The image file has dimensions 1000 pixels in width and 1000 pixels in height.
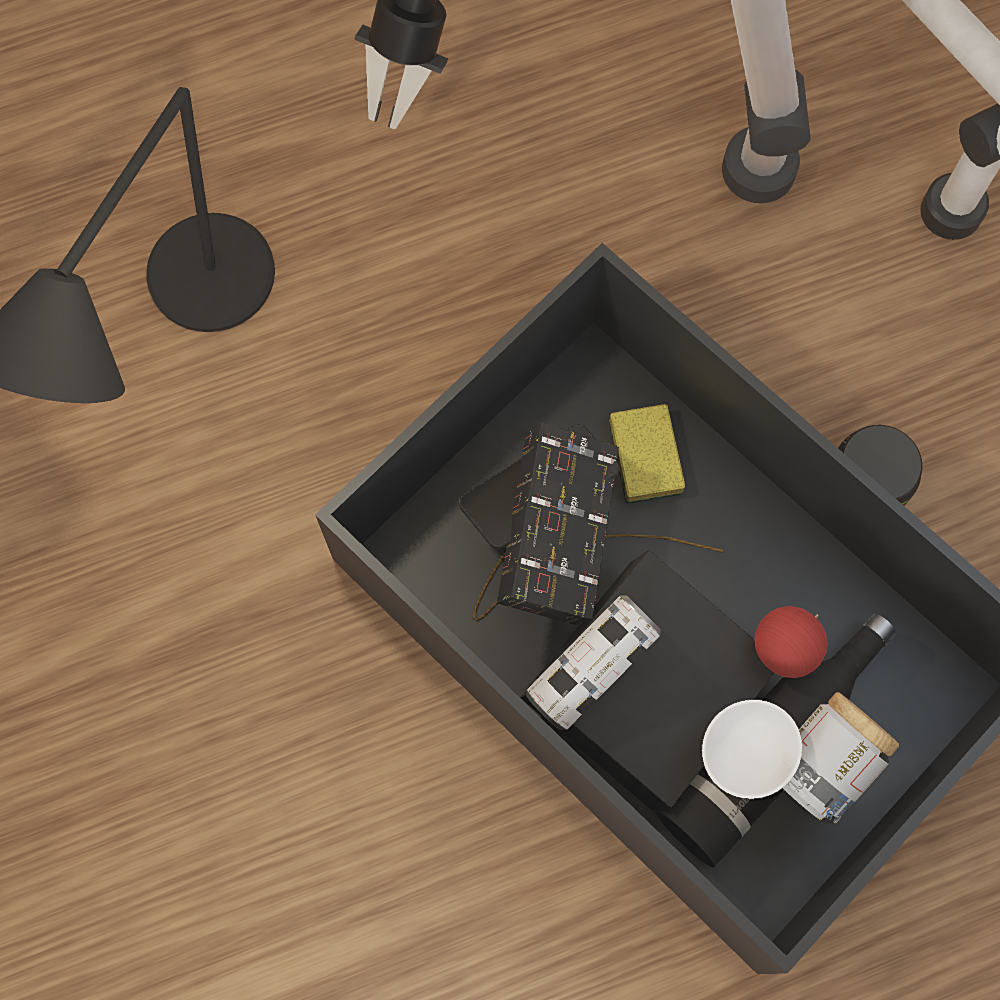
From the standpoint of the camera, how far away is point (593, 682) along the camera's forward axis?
1.46 metres

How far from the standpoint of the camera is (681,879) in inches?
56.99

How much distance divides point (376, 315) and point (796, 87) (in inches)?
20.08

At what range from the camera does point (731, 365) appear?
154.5cm

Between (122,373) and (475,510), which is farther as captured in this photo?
(122,373)

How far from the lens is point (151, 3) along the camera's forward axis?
1862 millimetres

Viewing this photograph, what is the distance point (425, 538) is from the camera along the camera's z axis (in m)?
1.67

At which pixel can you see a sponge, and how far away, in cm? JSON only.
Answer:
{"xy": [647, 453], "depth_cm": 166.6}

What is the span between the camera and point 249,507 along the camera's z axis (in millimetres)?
1680

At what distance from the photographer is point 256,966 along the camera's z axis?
1.54m

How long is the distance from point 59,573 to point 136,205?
0.43 meters

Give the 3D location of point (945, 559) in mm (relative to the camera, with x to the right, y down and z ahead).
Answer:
(424, 57, 1494)

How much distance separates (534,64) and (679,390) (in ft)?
1.46

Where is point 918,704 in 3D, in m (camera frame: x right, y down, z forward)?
(0.430, 0.210, 1.615)

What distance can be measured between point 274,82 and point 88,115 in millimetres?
218

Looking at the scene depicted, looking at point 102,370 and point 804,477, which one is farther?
point 804,477

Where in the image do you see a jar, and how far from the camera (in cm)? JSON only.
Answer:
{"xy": [838, 758], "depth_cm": 144.6}

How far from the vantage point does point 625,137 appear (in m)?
1.81

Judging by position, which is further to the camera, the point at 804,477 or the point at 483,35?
the point at 483,35
